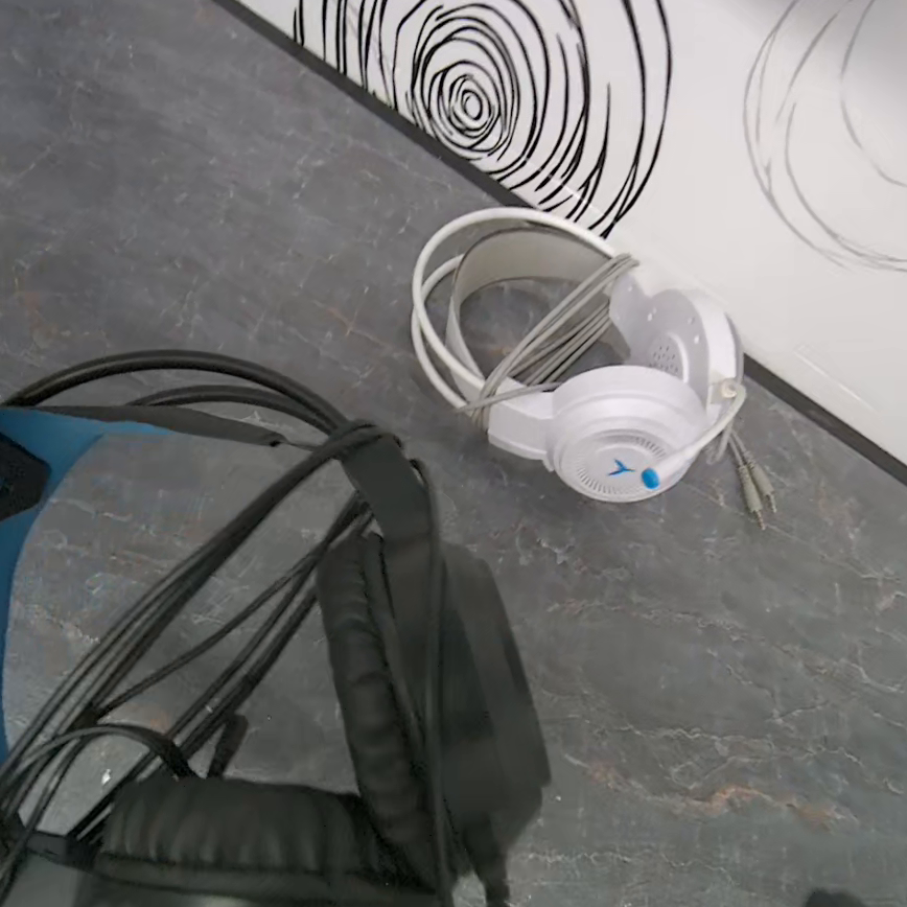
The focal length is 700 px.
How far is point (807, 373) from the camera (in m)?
0.576
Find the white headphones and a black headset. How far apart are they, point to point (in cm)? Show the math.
White headphones: pixel (622, 423), depth ~ 39.2 cm
Black headset: pixel (280, 885), depth ~ 16.8 cm
Difference across the image ~ 18.8 cm
Depth difference = 39.2 - 16.8 = 22.4 cm
Straight-line distance = sqrt(difference across the image**2 + depth difference**2) = sqrt(18.8**2 + 22.4**2) = 29.2 cm
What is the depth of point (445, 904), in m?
0.192
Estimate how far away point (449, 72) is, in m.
0.556
